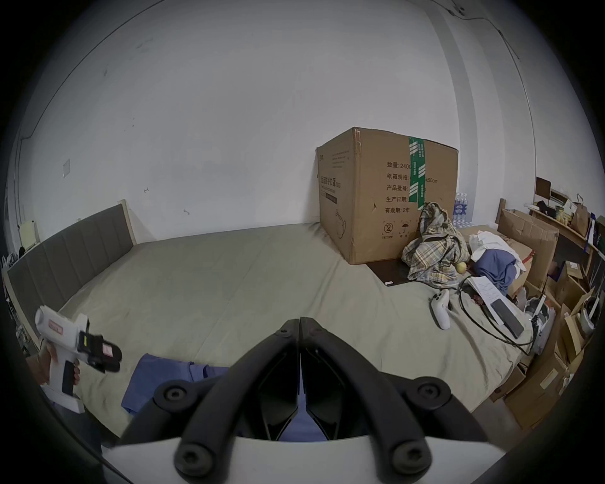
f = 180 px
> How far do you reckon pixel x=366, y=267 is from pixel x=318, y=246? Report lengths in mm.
250mm.
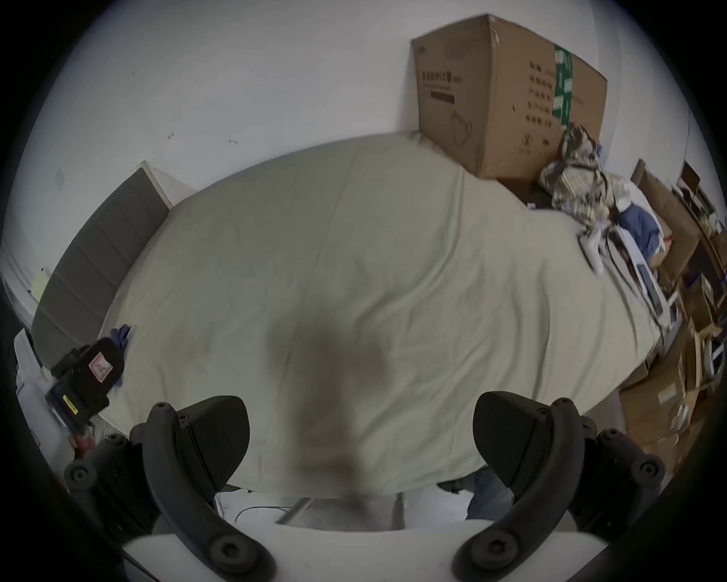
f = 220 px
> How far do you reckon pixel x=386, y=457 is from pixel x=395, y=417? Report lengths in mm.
48mm.
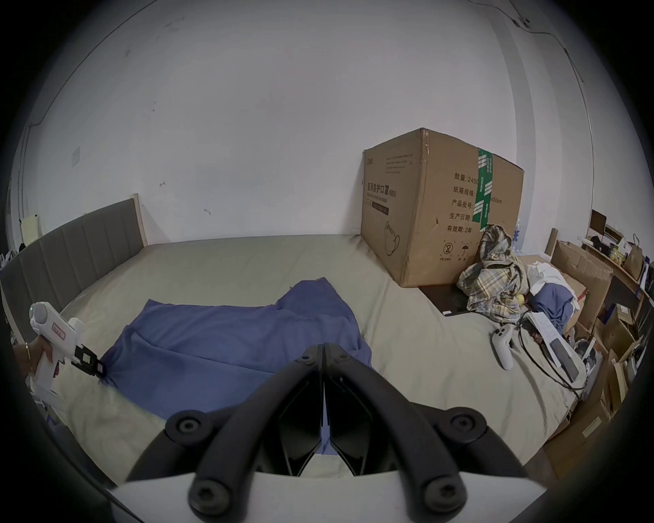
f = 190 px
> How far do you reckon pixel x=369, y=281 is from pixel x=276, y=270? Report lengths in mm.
329mm.
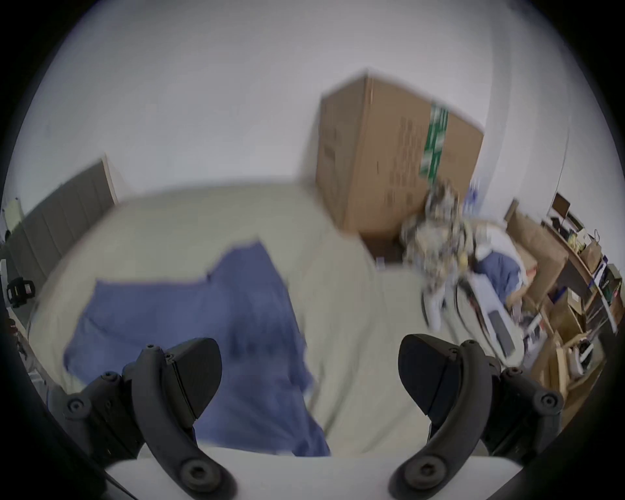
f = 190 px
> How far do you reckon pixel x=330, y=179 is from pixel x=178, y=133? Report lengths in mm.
928mm.
